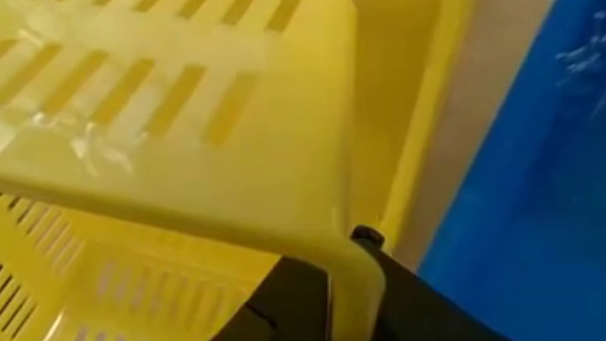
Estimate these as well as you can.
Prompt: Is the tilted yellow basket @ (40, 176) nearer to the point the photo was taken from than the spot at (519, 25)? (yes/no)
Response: yes

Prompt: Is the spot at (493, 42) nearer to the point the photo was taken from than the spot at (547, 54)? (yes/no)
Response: no

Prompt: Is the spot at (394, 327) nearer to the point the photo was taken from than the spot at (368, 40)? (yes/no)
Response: yes

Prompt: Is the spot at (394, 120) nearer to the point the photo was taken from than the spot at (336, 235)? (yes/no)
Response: no

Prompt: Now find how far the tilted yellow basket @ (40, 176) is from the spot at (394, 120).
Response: 13.9 centimetres

